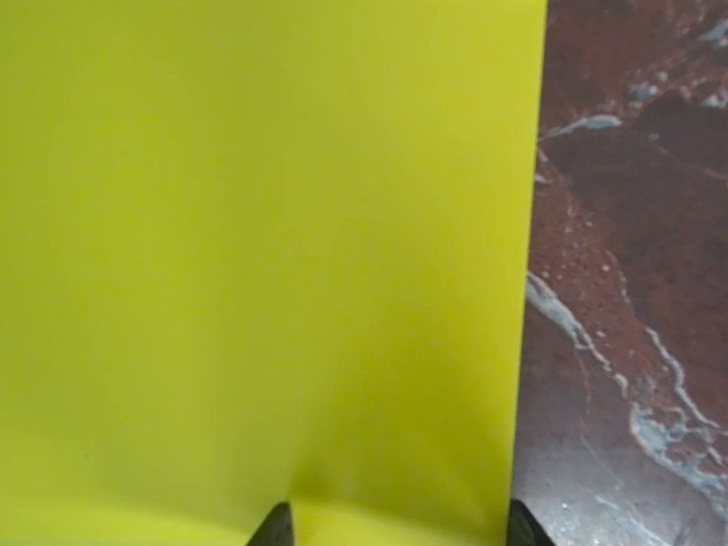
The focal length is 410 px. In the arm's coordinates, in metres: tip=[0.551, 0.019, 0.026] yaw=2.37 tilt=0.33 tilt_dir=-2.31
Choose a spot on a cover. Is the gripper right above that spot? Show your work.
Cover: at (196, 210)
Going straight down, the gripper lands at: (398, 517)
Offset right in the picture ≈ -0.042 m
Offset up in the picture ≈ 0.068 m
Picture right, in the arm's axes = (cos(yaw), sin(yaw)) = (cos(2.37), sin(2.37)) = (-0.717, 0.697)
Picture up, in the arm's axes = (-sin(yaw), cos(yaw)) = (-0.697, -0.717)
Move = offset right × picture right + offset up × picture up = -0.042 × (-0.717, 0.697) + 0.068 × (-0.697, -0.717) = (-0.017, -0.078) m
Target = tip + move = (0.551, 0.019) + (-0.017, -0.078) = (0.534, -0.059) m
Length of the move = √((-0.017)² + (-0.078)²) = 0.080 m
Lined up (within 0.02 m)? 0.080 ≥ 0.02, so no
